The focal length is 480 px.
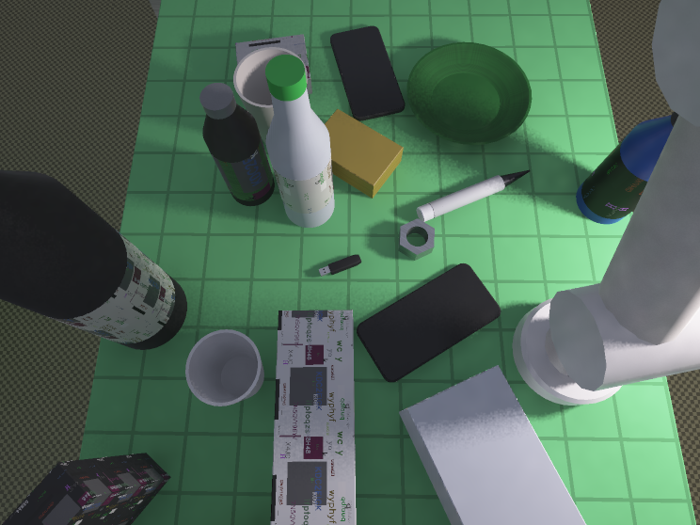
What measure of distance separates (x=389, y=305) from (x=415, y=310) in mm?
30

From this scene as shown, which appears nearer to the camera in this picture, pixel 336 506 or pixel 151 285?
pixel 336 506

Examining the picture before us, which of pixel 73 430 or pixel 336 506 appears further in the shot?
pixel 73 430

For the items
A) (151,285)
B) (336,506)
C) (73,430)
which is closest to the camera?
(336,506)

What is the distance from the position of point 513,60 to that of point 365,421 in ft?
1.578

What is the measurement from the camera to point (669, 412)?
1.653 feet

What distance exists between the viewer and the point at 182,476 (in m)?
0.484

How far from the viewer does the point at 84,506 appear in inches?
13.13

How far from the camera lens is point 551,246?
564 mm

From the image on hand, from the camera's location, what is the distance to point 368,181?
0.556m

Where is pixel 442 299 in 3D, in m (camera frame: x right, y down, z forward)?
(0.102, 0.041, 0.535)

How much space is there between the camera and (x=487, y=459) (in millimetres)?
410

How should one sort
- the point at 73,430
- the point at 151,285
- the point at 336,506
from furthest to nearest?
the point at 73,430 → the point at 151,285 → the point at 336,506

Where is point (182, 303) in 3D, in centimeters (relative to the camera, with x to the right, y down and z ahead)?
(-18.3, 4.5, 52.4)

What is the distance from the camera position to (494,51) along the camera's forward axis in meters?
0.630

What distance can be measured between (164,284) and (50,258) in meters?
0.170

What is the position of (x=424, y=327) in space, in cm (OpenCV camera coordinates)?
(8.1, 7.1, 52.5)

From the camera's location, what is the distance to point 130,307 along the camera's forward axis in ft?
1.371

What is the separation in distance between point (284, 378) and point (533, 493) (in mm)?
232

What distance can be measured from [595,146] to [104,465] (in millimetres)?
631

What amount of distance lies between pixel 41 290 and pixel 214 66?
43.6cm

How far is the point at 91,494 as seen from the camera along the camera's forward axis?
33.8 centimetres
